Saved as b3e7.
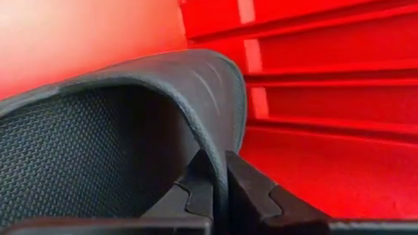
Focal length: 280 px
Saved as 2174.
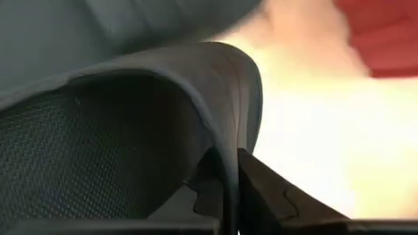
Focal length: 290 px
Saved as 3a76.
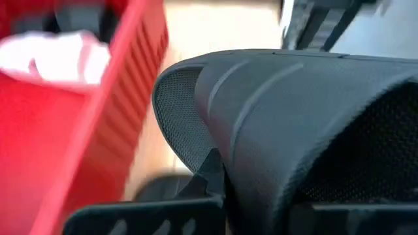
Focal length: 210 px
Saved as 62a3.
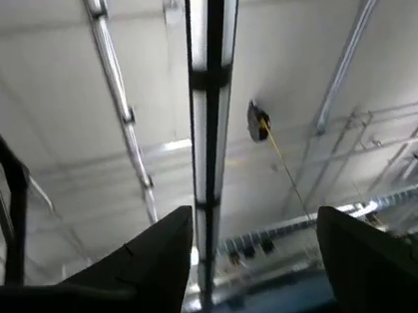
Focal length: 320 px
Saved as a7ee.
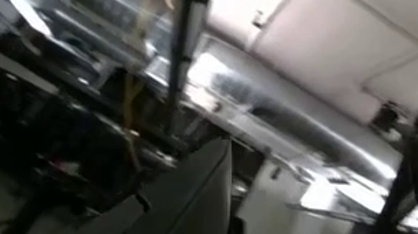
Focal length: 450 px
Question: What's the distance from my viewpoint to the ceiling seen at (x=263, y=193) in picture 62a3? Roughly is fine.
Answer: Estimated at 4.06 metres.

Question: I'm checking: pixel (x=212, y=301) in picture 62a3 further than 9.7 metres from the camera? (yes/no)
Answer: No

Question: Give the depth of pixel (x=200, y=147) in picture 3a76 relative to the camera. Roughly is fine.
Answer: About 0.14 metres.

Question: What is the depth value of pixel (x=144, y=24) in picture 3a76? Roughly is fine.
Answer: It's 0.36 metres away.

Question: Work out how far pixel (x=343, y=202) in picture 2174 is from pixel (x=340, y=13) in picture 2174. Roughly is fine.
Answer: ~0.15 metres

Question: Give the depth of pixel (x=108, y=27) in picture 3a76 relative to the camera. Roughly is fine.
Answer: It's about 0.50 metres away.

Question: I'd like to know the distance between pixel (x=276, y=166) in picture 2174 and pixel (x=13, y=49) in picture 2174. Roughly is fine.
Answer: About 0.20 metres, straight-line.

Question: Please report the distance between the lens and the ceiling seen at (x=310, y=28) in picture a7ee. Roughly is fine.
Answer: 3.64 metres or so.

